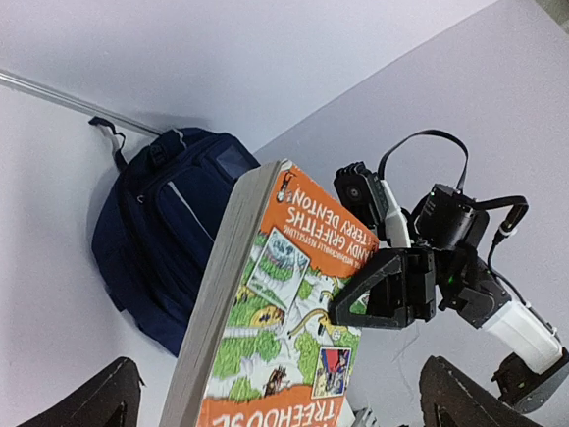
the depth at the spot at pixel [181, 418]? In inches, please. Approximately 5.9 in
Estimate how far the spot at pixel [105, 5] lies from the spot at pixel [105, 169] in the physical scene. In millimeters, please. Approximately 247 mm
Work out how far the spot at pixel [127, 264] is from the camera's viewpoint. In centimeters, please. Approximately 34.6 cm
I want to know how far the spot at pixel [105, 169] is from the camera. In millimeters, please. Approximately 456 mm
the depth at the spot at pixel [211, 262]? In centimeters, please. Approximately 19.7 cm
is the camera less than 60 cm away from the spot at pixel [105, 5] Yes
